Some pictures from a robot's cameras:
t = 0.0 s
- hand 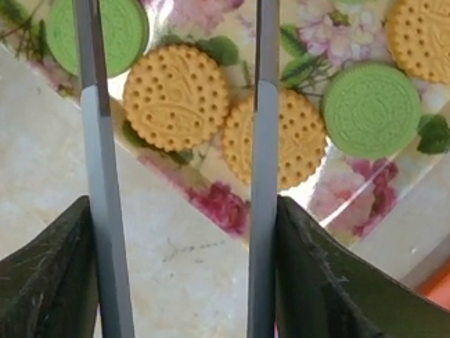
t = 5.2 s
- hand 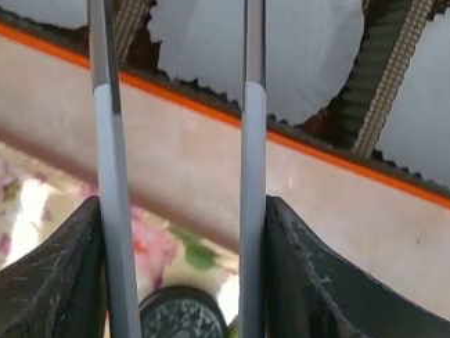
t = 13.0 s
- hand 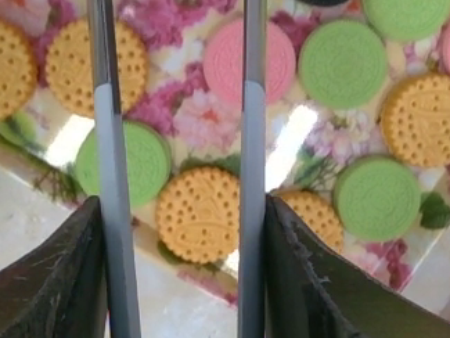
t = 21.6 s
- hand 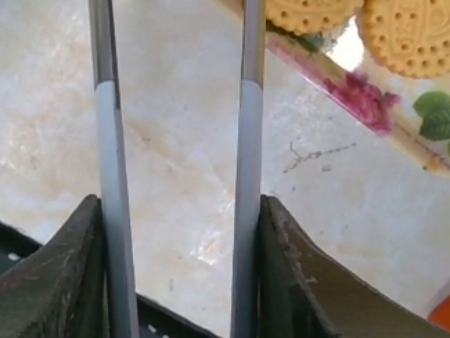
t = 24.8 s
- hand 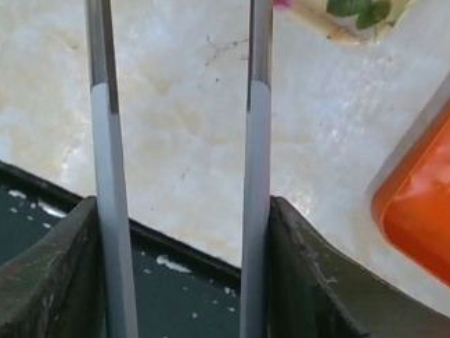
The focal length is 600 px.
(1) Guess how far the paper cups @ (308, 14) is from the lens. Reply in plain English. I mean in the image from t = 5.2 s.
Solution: Roughly 26.5 centimeters.
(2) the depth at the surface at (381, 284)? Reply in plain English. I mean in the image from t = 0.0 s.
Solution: I'd estimate 9.3 centimeters.
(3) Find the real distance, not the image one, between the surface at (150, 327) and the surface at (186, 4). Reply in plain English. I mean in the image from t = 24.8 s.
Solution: Best guess: 16.0 centimeters.
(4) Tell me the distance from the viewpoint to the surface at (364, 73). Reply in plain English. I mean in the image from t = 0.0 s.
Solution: 26.8 centimeters or so.
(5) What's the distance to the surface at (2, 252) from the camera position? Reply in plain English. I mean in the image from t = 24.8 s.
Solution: I'd say 29.1 centimeters.
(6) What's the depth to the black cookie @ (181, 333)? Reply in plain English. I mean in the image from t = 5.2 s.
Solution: 27.5 centimeters or so.
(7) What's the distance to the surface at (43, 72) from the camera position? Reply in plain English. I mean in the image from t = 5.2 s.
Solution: The depth is 26.0 centimeters.
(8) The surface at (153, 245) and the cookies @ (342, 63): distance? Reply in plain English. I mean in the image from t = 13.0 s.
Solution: My estimate is 13.0 centimeters.
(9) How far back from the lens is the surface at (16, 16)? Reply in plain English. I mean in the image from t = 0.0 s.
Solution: Its depth is about 26.8 centimeters.
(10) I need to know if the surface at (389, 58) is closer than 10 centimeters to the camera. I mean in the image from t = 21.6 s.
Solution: No
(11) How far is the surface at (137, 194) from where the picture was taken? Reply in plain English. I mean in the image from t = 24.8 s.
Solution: Its depth is about 28.7 centimeters.
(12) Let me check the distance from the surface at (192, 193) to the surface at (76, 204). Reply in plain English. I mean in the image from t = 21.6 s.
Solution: Roughly 4.9 centimeters in a straight line.
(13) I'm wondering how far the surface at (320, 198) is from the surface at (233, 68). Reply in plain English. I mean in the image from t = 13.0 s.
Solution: It comes to 7.9 centimeters.
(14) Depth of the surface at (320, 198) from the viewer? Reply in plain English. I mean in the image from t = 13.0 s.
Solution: It's 30.5 centimeters away.
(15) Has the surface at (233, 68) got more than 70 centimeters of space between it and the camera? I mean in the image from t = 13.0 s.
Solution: No
